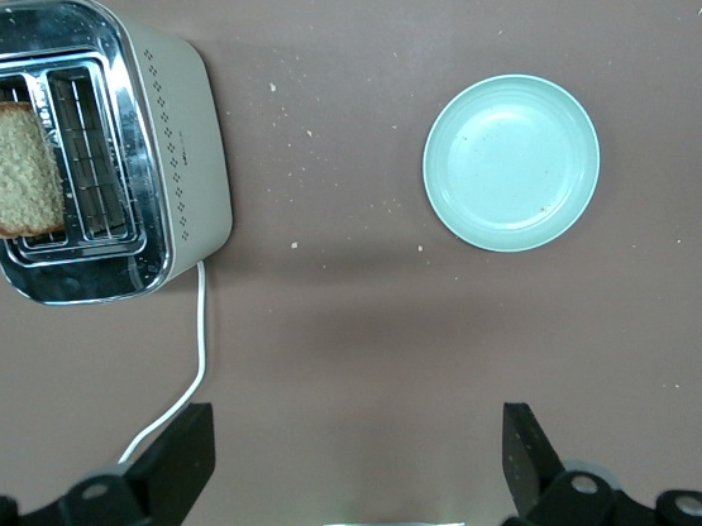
Counting everything to the gripper's right as seen by the camera, is the toaster one of the things counted?
a: yes b: no
b
Is the statement 'the toaster is to the right of the gripper, as the camera sees it' false or true?
a: false b: true
a
